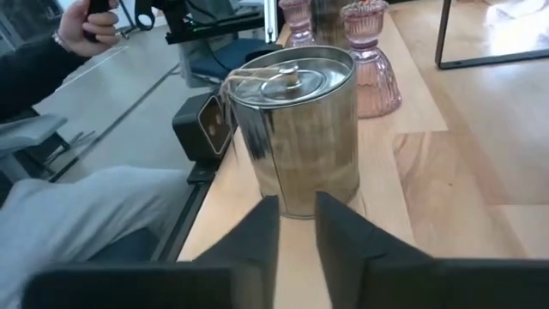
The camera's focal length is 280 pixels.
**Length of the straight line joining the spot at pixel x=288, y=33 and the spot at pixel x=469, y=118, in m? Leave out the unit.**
0.381

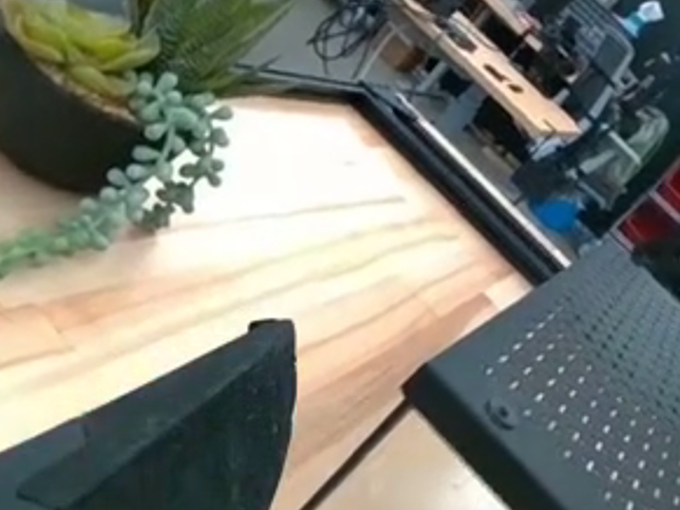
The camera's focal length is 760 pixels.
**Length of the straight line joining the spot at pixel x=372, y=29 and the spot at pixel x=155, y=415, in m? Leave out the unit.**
3.211

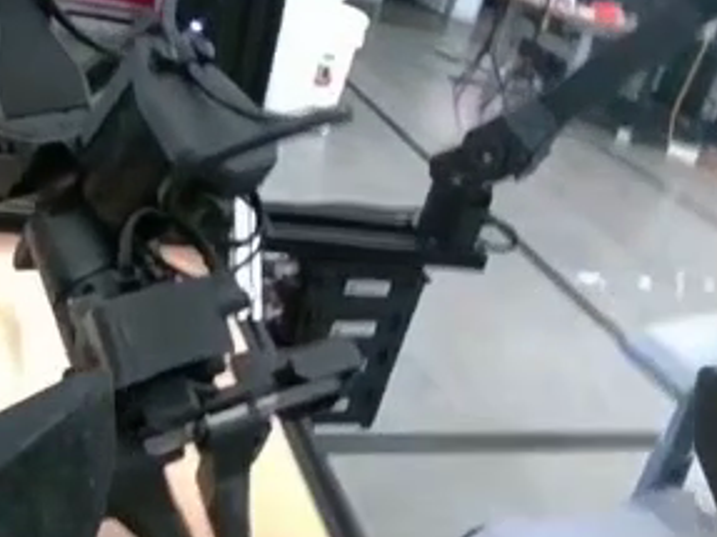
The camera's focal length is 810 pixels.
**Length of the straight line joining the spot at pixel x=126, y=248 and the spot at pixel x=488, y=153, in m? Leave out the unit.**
0.514

